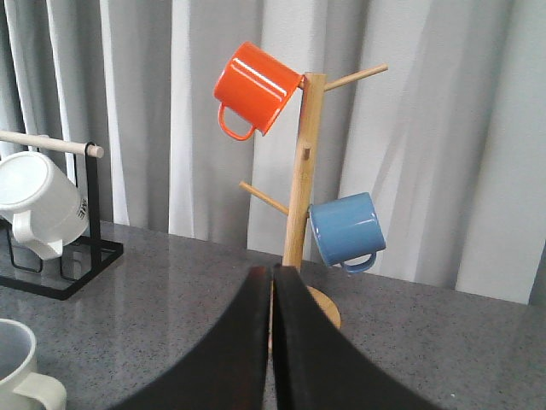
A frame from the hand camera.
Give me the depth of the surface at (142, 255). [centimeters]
61.7

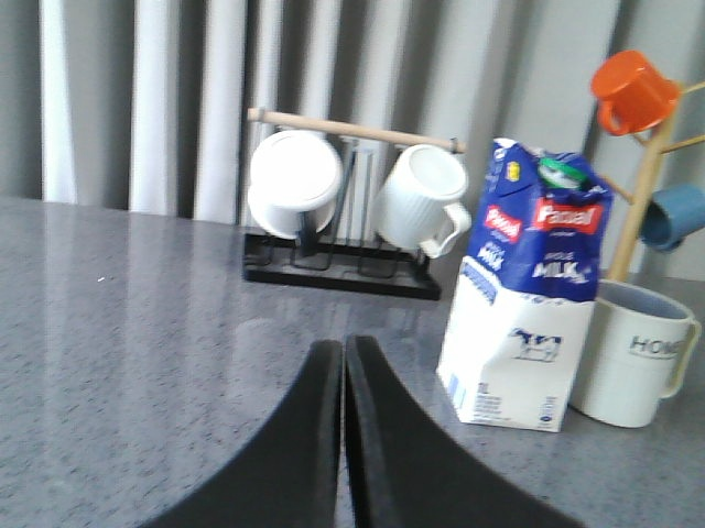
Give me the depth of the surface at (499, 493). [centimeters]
6.4

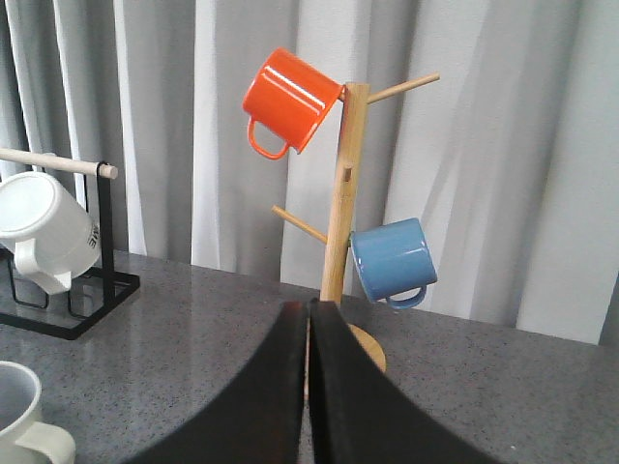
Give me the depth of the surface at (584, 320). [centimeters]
56.8

